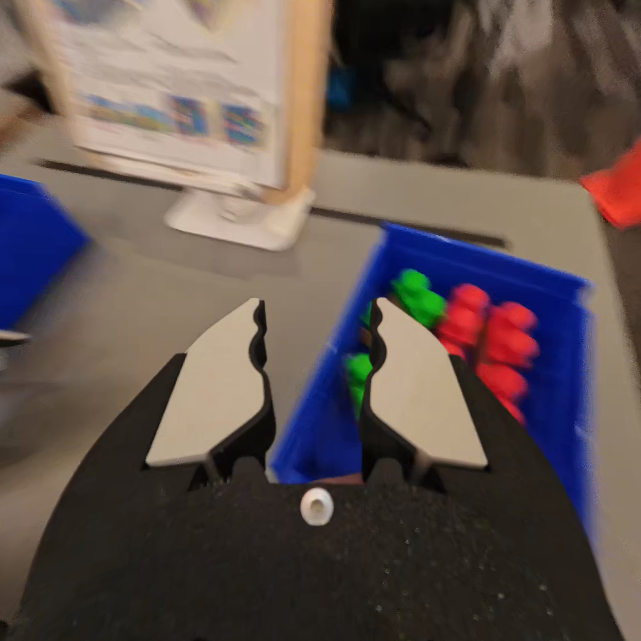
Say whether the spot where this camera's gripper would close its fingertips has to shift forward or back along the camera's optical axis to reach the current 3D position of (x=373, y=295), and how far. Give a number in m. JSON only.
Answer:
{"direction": "forward", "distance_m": 0.209}

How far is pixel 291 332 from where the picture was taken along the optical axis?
0.374 meters

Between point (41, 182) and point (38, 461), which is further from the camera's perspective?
point (41, 182)

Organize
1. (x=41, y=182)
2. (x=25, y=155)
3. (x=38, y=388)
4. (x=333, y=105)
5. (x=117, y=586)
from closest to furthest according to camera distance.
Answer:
(x=117, y=586), (x=38, y=388), (x=41, y=182), (x=25, y=155), (x=333, y=105)

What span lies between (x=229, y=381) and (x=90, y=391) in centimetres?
39.1

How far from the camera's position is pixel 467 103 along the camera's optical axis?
1868mm

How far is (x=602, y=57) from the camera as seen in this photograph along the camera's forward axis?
2057mm

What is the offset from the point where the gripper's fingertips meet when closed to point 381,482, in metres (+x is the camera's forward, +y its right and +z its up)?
(-0.088, 0.013, -0.043)

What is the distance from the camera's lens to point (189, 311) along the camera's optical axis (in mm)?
399

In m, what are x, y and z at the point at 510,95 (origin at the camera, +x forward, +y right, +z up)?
(1.893, 1.336, 1.585)

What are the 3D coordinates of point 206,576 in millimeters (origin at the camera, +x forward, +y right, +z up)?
(41, -17, -39)

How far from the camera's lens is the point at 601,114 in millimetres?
1735

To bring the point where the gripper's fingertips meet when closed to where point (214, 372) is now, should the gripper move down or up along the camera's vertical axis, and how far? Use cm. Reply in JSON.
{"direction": "down", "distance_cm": 2.6}

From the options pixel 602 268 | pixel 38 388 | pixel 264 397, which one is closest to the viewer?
pixel 264 397

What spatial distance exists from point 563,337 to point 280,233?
0.397 m

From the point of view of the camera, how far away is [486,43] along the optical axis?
226.0cm

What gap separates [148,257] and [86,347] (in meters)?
0.165

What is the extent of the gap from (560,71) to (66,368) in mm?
3303

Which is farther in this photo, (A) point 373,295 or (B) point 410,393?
(A) point 373,295

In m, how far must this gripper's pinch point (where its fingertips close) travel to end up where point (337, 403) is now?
0.212

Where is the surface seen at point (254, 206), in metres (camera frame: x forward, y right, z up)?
(0.478, -0.117, 0.203)

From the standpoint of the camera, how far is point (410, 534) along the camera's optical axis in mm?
46

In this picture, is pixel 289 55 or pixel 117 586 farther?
pixel 289 55

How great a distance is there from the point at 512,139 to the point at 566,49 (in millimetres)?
1387

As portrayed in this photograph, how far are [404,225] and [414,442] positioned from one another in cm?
45.0

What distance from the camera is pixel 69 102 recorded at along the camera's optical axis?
0.335 m

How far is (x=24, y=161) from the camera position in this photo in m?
0.596
